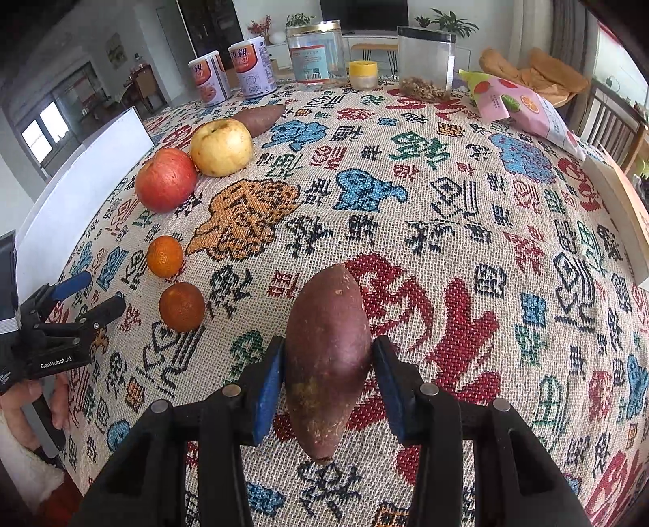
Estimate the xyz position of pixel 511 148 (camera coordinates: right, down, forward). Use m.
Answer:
(0.215, -0.153, 0.204)

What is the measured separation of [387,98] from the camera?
11.11 inches

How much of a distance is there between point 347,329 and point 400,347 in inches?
1.67

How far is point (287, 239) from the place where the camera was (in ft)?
0.56

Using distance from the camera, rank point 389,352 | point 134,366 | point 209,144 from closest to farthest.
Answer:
point 389,352, point 134,366, point 209,144

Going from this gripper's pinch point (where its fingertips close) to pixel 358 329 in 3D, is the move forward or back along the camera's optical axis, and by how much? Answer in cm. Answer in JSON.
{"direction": "back", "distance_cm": 2.4}

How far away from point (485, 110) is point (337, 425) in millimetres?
361

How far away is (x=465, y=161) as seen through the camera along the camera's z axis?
0.641ft

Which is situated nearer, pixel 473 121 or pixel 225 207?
pixel 225 207

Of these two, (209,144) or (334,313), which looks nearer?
(334,313)

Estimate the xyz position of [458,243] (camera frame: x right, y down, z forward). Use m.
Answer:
(0.082, -0.022, 0.140)

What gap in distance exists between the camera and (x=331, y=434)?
9.0 centimetres

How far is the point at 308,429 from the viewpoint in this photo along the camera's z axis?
0.09 meters

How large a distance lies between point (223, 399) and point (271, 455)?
0.211 feet

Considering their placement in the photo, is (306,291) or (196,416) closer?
(196,416)

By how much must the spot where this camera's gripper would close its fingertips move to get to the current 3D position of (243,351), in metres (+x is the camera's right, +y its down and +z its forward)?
(-0.050, 0.006, 0.007)

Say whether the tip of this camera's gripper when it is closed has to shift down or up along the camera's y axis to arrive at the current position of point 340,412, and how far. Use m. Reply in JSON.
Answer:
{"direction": "down", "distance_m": 0.019}

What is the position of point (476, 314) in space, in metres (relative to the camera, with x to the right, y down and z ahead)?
(0.087, 0.021, 0.128)

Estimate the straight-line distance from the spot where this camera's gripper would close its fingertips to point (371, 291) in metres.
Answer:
0.04

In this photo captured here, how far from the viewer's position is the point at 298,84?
328mm

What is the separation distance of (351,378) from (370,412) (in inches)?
1.30

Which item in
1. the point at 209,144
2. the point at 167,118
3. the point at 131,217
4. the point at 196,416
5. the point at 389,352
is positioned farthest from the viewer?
the point at 167,118

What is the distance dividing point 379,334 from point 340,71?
1.350 ft

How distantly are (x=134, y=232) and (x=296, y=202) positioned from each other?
0.19 m

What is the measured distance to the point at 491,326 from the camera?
12.3 centimetres

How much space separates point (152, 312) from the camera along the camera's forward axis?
15.8 cm

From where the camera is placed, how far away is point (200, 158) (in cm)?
19.6
